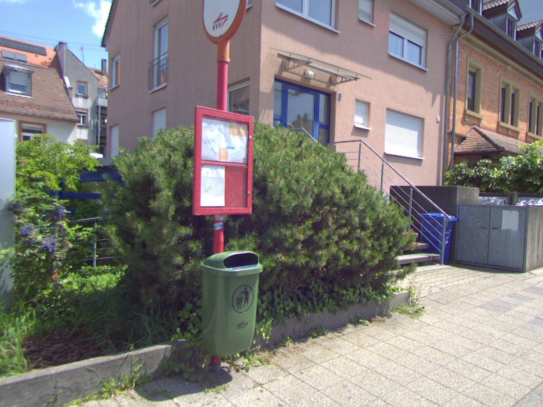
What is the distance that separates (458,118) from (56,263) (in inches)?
556

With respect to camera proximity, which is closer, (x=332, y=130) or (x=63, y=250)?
(x=63, y=250)

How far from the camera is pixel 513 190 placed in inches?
441

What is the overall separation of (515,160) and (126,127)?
524 inches

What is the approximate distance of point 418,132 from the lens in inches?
508

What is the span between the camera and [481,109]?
15399 mm

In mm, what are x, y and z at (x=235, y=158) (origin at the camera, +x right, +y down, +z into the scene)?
(-279, -335, 3071)

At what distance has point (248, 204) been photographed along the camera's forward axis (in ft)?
10.3

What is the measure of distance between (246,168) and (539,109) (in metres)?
22.2

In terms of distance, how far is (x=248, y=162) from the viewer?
10.3 ft

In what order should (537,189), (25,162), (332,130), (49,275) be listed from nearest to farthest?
1. (49,275)
2. (25,162)
3. (332,130)
4. (537,189)

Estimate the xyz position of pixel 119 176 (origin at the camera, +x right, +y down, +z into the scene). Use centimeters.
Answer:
(-126, -22, 331)

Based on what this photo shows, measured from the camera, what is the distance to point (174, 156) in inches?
127

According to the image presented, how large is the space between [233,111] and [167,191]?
82 cm

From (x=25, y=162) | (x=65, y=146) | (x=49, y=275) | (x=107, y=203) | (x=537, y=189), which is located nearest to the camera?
(x=107, y=203)

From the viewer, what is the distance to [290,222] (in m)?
3.93

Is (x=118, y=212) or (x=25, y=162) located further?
(x=25, y=162)

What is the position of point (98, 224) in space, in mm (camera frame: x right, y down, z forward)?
(-1782, 203, 4114)

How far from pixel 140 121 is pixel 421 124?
9678mm

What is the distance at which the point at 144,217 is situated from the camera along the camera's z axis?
3.17m

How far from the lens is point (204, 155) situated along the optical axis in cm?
289

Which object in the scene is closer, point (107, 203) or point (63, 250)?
point (107, 203)

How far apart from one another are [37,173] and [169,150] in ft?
11.8
